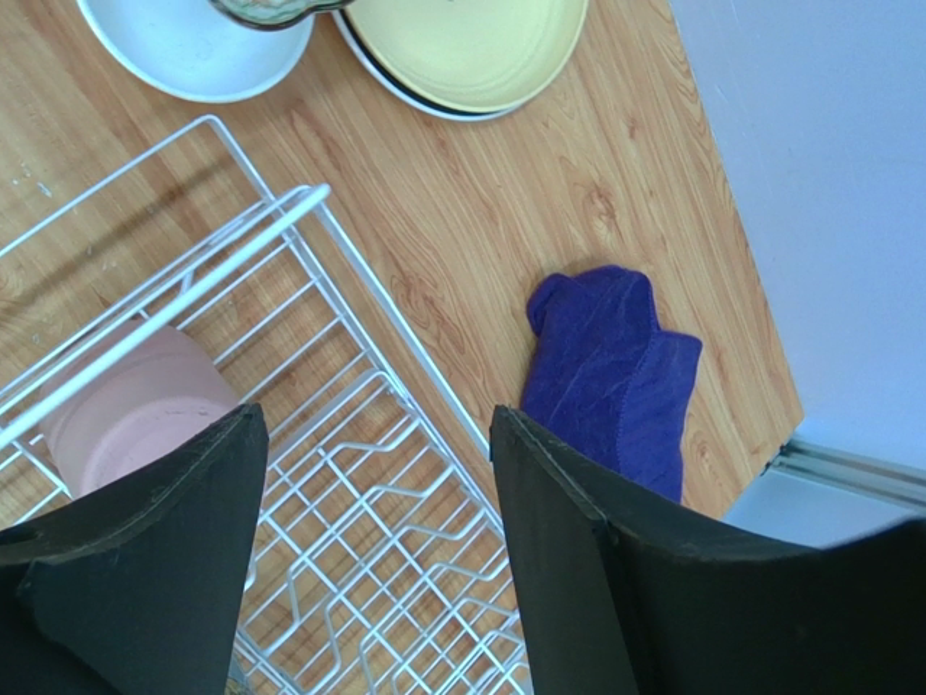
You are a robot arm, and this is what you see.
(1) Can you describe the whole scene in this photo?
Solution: A white wire dish rack stands on a wood-grain surface, with a pink cup-like item lying in it. Bowls or dishes sit near the top of the photo, and a folded dark blue cloth lies to the right of the rack. Two black gripper fingers reach in from the bottom.
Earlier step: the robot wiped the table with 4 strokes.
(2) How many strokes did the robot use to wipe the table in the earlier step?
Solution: 4 strokes
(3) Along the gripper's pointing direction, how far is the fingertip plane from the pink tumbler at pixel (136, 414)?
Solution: 2.7 cm.
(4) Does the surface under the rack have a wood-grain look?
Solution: Yes, it has a wood-grain look.
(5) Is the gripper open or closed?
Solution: It is open.
